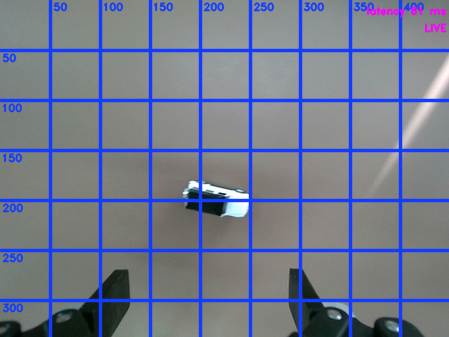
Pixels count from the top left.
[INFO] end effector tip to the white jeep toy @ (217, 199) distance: 0.357 m
